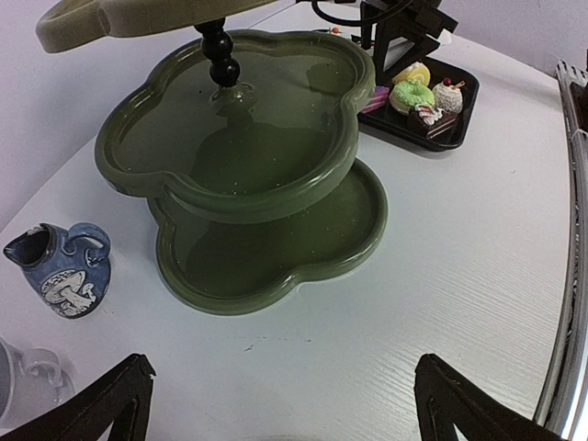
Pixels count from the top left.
the spot at pixel (306, 212) vs the spot at pixel (98, 401) closest	The spot at pixel (98, 401).
front-most of the spot at pixel (474, 388), the spot at pixel (346, 220)	The spot at pixel (474, 388).
measured depth of the spot at pixel (442, 309)	25.9 centimeters.
nearest pick (the spot at pixel (95, 196), the spot at pixel (426, 379))	The spot at pixel (426, 379).
estimated 3D distance, the spot at pixel (442, 309) to the spot at pixel (346, 220)	13.1 centimeters.
the spot at pixel (426, 379) distance from the spot at pixel (474, 388)	2.0 centimeters.
